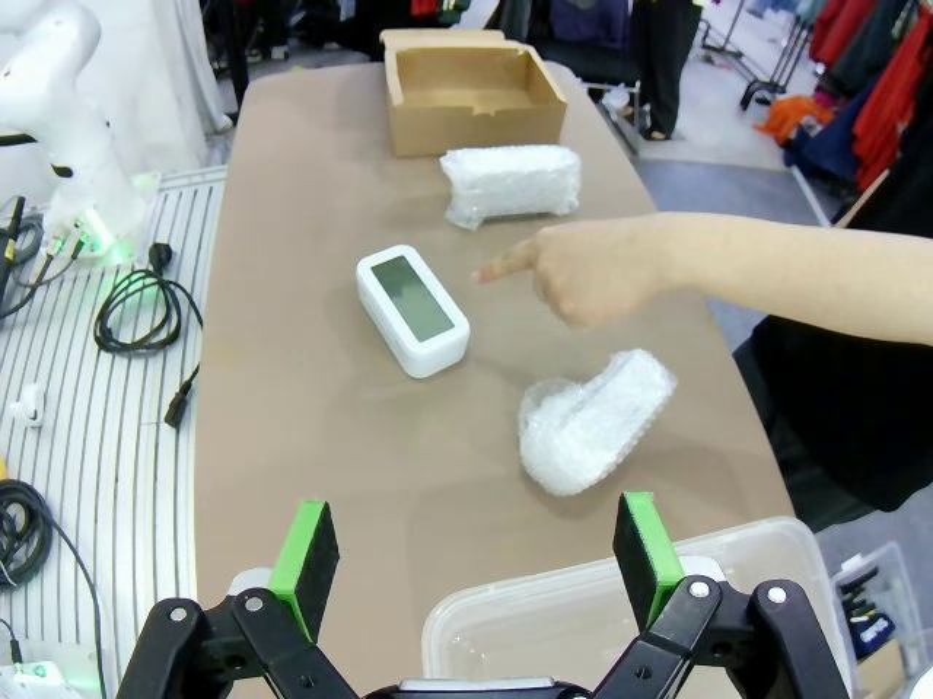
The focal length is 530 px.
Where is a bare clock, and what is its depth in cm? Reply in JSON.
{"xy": [414, 307], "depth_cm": 51.8}
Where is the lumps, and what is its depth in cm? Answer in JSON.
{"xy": [509, 185], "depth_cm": 61.1}
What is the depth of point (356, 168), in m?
0.692
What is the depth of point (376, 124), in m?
0.752
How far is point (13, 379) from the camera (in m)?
0.611
